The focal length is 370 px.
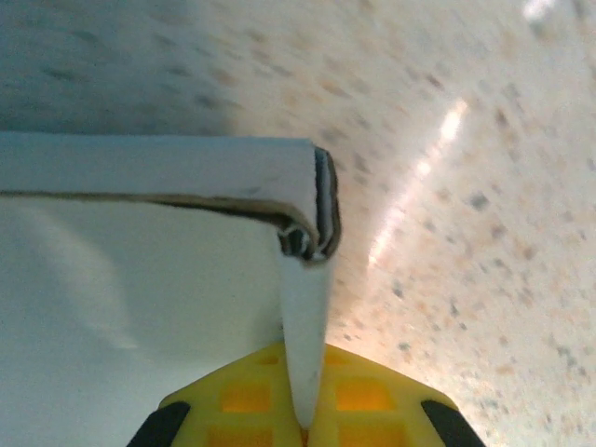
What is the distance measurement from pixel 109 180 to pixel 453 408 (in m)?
0.07

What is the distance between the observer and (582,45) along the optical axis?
65mm

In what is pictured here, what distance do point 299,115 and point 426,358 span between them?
0.08 meters

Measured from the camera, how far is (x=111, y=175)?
5.8cm

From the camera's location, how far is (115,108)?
69mm

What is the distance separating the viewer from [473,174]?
0.253 ft

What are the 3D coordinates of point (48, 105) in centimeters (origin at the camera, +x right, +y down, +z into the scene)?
(-4.7, -2.3, 6.8)

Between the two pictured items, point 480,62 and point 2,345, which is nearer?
point 480,62

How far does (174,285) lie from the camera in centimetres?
8.9

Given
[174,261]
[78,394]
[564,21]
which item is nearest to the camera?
[564,21]

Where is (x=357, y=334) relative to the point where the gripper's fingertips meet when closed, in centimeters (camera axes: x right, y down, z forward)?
(1.4, -0.5, 0.7)

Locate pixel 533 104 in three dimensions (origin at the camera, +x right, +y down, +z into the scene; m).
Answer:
(0.046, -0.024, 0.070)

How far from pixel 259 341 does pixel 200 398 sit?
34mm

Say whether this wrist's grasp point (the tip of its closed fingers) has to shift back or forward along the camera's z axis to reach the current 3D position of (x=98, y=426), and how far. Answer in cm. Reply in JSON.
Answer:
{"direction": "forward", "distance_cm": 2.6}

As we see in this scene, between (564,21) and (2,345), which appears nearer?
(564,21)

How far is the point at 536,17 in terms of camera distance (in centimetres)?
6.3

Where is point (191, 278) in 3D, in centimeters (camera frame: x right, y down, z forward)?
(-2.6, 1.2, 8.7)

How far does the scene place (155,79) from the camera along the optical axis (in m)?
0.07

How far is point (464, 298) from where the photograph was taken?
94 mm

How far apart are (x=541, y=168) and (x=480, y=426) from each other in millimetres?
93

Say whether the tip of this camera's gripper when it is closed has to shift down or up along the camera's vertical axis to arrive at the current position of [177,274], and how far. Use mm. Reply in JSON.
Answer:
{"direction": "up", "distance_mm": 23}

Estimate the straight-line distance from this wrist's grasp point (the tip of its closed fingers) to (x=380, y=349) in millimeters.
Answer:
24

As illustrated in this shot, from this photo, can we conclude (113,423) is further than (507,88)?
Yes

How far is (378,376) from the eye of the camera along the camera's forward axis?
0.07 m

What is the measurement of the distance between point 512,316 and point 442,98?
6.4cm

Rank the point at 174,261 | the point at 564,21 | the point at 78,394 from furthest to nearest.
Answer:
the point at 78,394 → the point at 174,261 → the point at 564,21

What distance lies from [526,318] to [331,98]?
0.08 m
